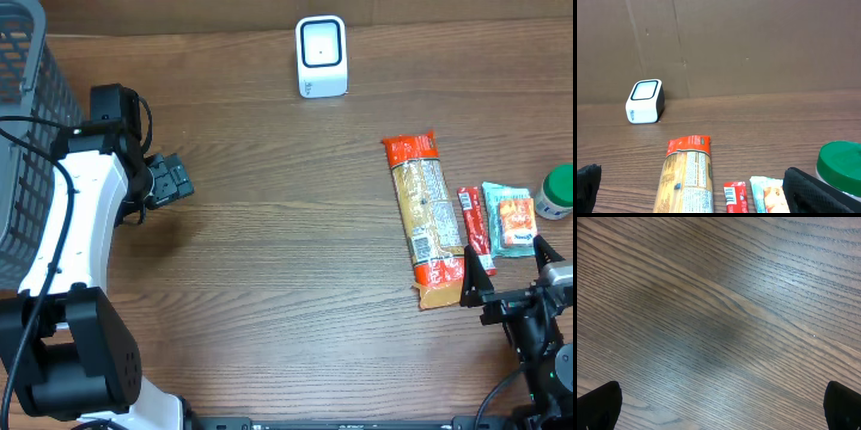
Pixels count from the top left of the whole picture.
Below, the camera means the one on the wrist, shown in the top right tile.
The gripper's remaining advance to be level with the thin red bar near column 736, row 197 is 0.124 metres.
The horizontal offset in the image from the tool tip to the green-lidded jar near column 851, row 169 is 0.172 metres to the right.
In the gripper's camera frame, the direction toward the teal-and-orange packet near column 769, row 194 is down.
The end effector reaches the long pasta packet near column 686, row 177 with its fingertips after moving 0.010 metres to the left, 0.150 metres down and 0.149 metres forward.
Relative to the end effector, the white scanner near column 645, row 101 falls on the left.
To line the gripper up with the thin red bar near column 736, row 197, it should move 0.063 metres to the right and 0.163 metres down.
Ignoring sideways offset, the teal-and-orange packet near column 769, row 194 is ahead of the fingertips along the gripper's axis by 0.094 metres.
